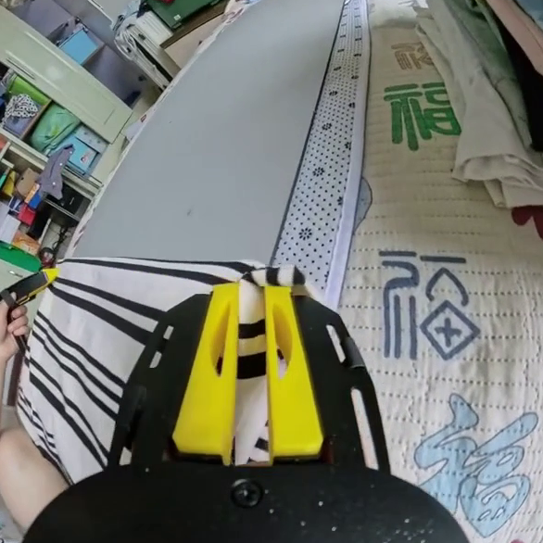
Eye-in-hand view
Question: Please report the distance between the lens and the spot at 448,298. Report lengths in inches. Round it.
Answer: 7 in.

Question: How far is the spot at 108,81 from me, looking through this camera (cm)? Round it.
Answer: 208 cm.

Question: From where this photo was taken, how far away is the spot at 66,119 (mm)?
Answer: 1701 mm.

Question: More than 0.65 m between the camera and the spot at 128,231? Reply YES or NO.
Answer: NO.

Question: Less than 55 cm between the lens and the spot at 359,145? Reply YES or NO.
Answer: YES.

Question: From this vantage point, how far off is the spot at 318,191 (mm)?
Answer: 249 mm.

